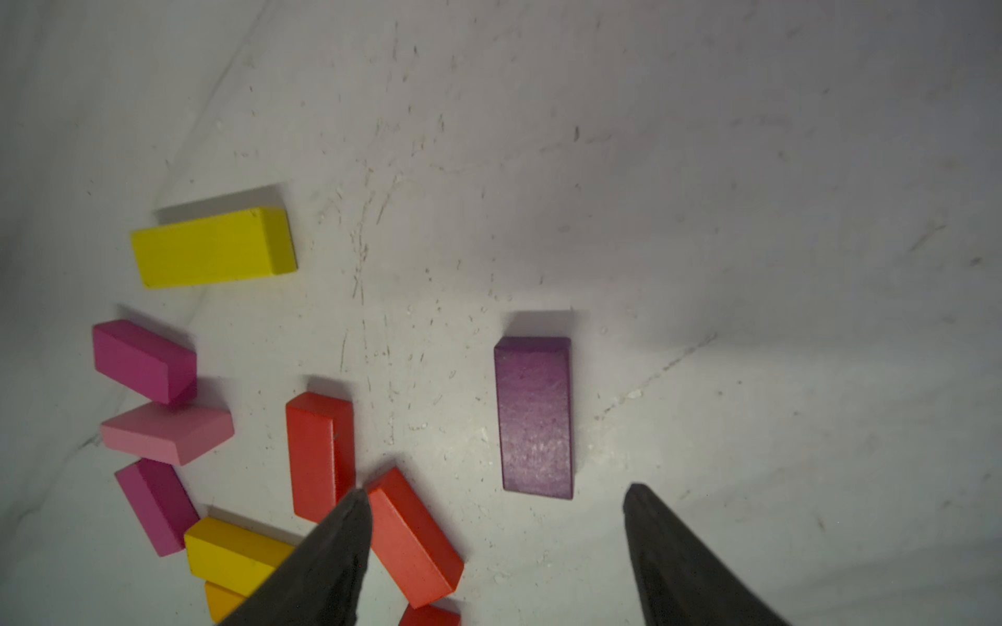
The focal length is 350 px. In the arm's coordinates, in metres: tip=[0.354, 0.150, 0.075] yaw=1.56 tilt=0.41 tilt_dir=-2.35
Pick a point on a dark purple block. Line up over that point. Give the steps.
Dark purple block: pixel (534, 417)
Spot straight below the gripper: (531, 424)
Error right in the picture ≈ 0.001 m
Error up in the picture ≈ 0.003 m
Picture right, in the arm's axes = (cos(yaw), sin(yaw)) = (cos(1.56), sin(1.56)) = (0.011, 1.000)
Picture up, in the arm's axes = (-sin(yaw), cos(yaw)) = (-1.000, 0.011)
Move = error right * picture right + error up * picture up = 0.001 * (0.011, 1.000) + 0.003 * (-1.000, 0.011) = (-0.003, 0.001) m
Goal = tip + move = (0.354, 0.150) + (-0.003, 0.001) = (0.351, 0.151) m
Distance to move = sqrt((-0.003)^2 + 0.001^2) = 0.003 m
Lined up before the move (within 0.02 m)? 0.003 < 0.02, so yes
